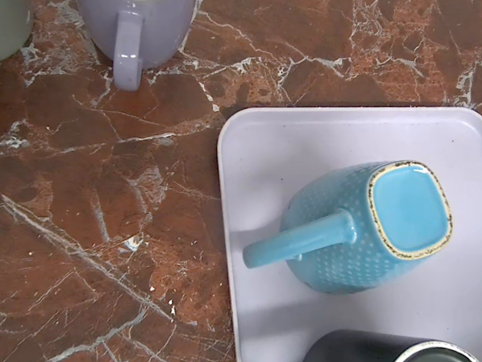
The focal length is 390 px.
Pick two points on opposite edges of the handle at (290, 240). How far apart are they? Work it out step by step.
True span ≈ 7.3 cm
Edges: (243, 252), (355, 224)
Span in the image = sqrt((355 - 243)^2 + (252 - 224)^2) = 115 px
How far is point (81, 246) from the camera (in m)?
0.268
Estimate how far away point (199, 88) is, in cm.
32.2
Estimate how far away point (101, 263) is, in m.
0.268
